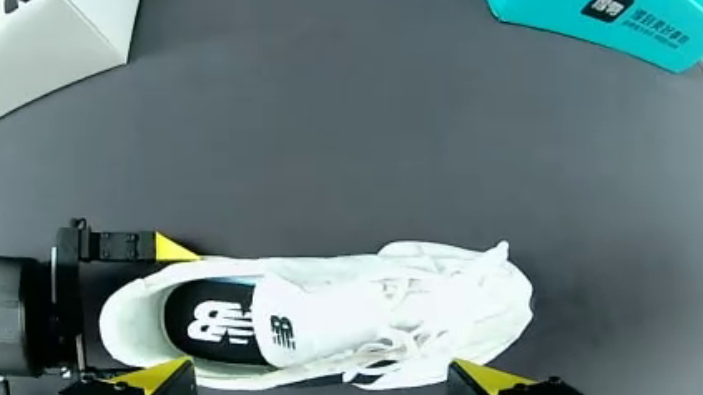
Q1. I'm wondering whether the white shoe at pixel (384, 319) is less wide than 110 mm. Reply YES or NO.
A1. YES

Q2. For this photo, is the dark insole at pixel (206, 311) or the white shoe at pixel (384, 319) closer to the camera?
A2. the white shoe

